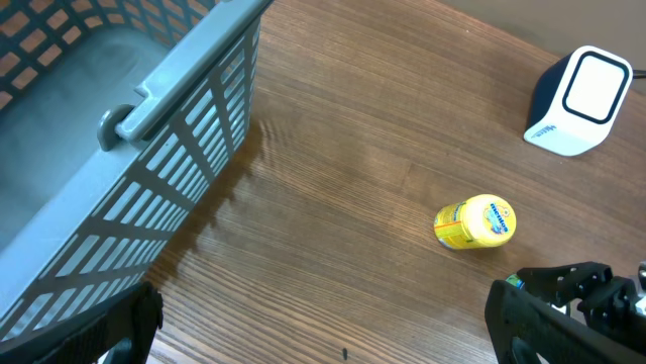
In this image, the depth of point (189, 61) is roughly 14.0 centimetres.
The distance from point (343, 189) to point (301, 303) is 15.1 centimetres.
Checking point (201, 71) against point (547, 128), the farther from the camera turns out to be point (547, 128).
